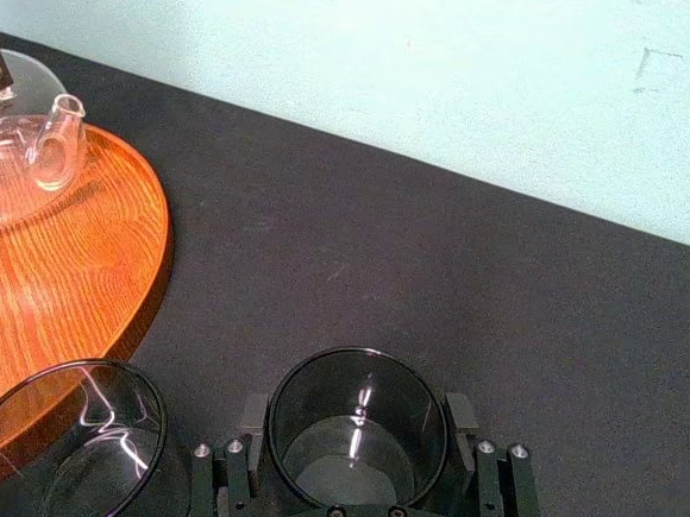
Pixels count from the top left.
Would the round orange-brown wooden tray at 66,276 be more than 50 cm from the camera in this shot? no
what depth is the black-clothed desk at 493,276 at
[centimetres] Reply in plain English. Depth: 30.9 cm.
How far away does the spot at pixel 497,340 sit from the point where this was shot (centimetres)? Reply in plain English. Roughly 27.1 cm.
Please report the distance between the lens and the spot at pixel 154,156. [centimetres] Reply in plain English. Estimated at 38.4 cm.
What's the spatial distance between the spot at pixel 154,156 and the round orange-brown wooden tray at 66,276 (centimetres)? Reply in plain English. Around 14.1 cm, point to point.
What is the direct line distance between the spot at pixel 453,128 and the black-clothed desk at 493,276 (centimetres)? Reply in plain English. Estimated: 13.5 cm.
